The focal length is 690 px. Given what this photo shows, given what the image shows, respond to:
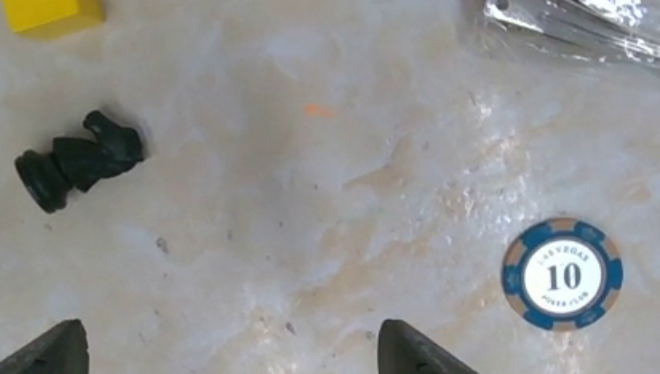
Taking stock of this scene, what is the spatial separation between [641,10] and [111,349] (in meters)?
0.220

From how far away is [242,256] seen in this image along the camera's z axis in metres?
0.252

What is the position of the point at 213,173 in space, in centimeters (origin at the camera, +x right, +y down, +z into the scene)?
(-4.3, -0.5, 24.9)

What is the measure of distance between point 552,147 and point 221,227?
119 mm

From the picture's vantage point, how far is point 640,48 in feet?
0.798

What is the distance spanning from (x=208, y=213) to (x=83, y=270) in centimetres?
5.4

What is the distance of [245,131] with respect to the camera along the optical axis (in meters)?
0.248

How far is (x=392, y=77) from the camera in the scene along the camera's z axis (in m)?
0.246

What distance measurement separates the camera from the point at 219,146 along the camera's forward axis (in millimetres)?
249

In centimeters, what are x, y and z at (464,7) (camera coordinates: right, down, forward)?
(4.4, -6.0, 24.4)

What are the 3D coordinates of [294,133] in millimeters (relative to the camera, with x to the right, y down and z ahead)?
(-13, -19, 248)

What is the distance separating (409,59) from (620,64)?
70mm

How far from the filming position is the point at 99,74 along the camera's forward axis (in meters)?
0.246

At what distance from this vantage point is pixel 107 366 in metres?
0.256

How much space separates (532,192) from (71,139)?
0.163 metres

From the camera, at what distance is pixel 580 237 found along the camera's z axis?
0.816 ft

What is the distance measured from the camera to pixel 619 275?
250 millimetres
